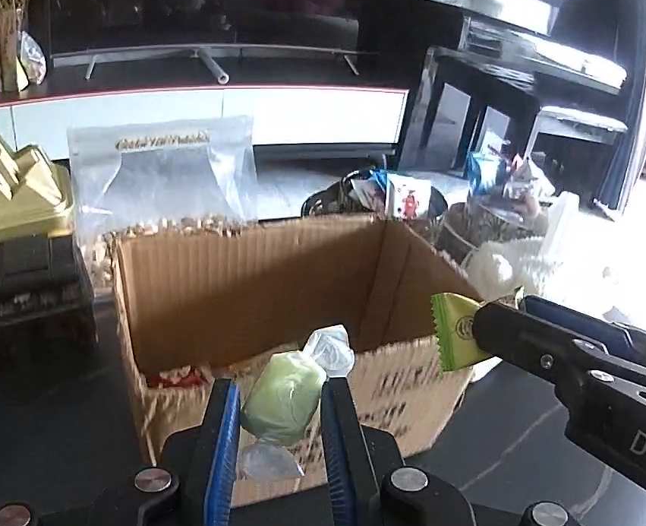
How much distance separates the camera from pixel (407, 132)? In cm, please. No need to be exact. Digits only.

167

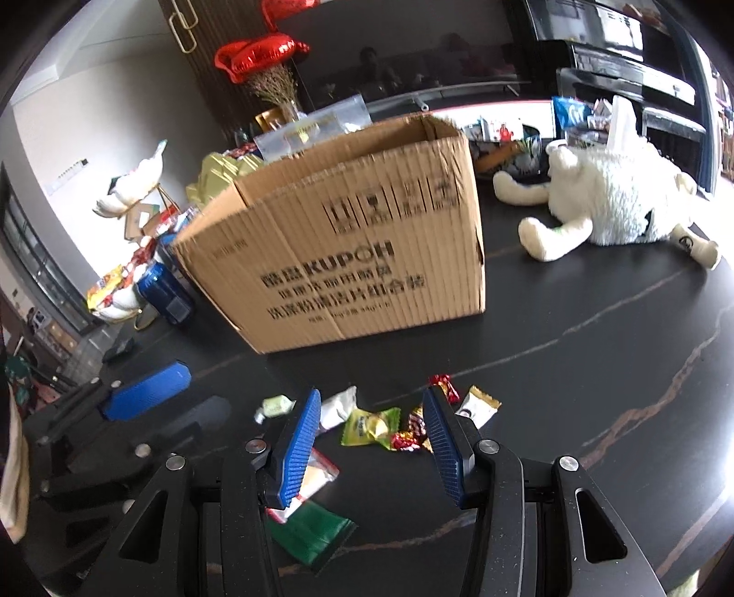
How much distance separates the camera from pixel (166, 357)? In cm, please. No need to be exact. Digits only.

36

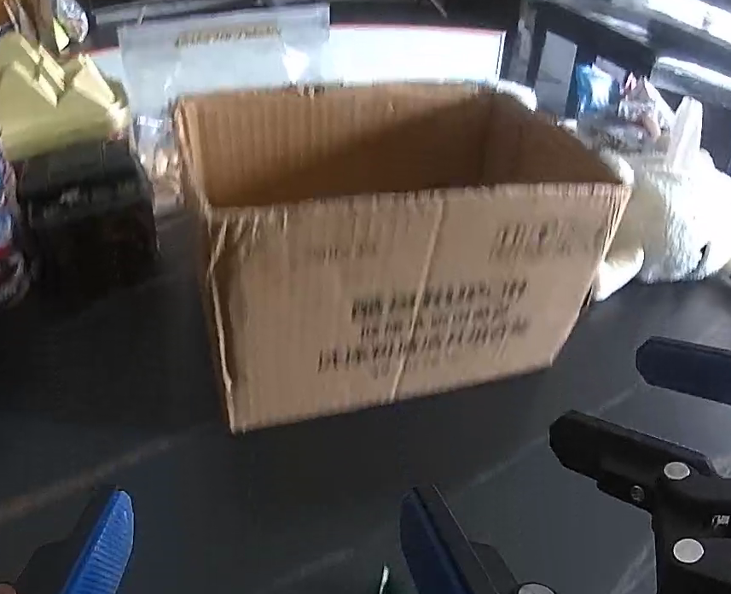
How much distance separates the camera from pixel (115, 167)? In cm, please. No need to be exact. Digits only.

37

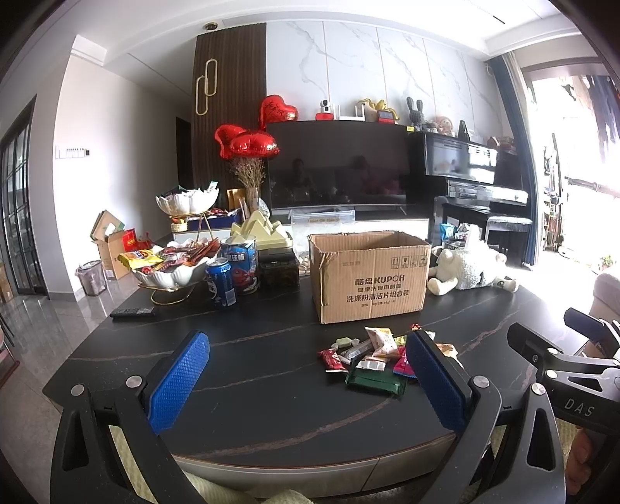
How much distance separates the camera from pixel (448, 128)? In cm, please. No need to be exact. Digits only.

167

